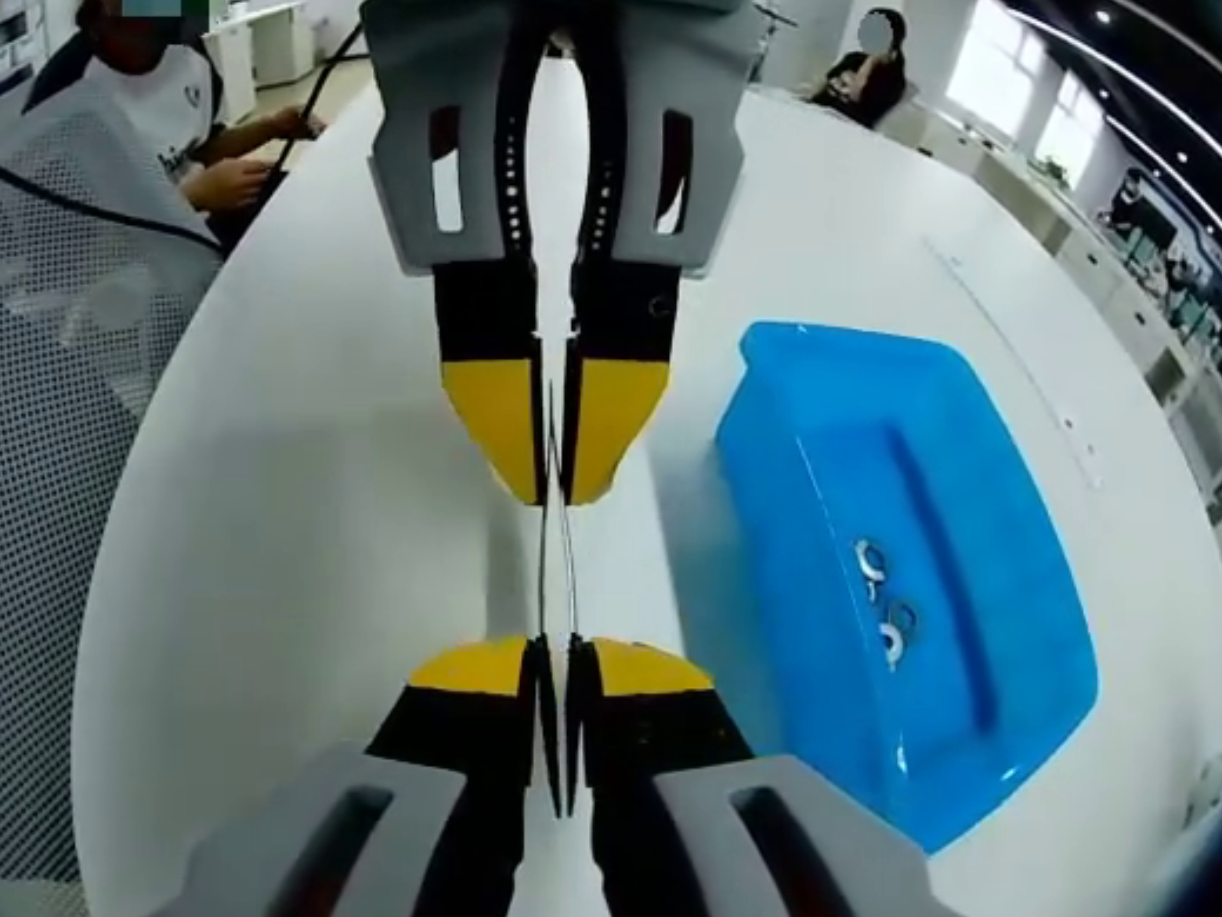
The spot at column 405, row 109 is 0.117 meters above the table.
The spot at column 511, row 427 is 0.054 meters above the table.
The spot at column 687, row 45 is 0.135 meters above the table.
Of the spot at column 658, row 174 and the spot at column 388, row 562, the spot at column 388, row 562 is lower.
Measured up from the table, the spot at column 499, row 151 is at 0.108 meters.
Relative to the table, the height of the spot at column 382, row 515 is 0.000 meters.
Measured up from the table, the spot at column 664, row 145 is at 0.113 meters.
